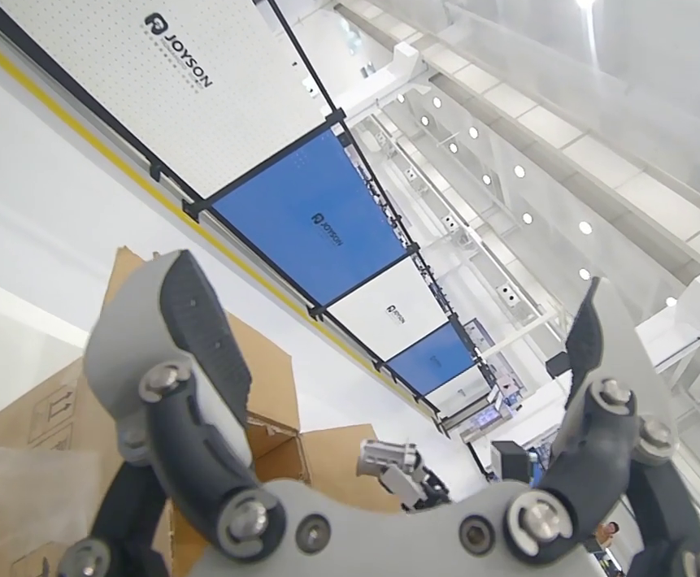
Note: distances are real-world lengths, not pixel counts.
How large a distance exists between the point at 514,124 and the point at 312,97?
5941 millimetres

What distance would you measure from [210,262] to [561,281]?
22.974ft

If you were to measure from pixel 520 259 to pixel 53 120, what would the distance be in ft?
25.231

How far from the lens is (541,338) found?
24.037 ft

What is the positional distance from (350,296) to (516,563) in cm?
365.2

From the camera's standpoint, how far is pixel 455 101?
7.494m

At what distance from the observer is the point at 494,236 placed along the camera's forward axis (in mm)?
7883

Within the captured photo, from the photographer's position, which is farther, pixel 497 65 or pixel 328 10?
pixel 328 10

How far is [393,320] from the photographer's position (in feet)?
13.811

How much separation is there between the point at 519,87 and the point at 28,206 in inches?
296.69

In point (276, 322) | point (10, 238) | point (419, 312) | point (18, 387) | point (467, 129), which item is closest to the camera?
point (18, 387)

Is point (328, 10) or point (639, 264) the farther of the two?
point (328, 10)

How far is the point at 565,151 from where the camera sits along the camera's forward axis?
19.278 feet

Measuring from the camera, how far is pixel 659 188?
497.6 cm

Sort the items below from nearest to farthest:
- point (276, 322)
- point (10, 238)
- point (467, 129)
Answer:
1. point (10, 238)
2. point (276, 322)
3. point (467, 129)

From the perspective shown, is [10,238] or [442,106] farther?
[442,106]

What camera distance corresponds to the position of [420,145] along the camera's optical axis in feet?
26.900

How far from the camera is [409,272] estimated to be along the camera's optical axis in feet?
12.256

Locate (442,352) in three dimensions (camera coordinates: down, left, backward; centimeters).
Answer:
(81.0, -117.7, -490.1)

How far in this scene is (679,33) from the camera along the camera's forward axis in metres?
3.786

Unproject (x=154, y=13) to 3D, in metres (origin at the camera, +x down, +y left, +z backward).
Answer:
(-1.298, 0.937, -1.801)

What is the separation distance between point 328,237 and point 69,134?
173.1cm

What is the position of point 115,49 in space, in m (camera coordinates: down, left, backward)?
(-1.146, 1.140, -1.865)
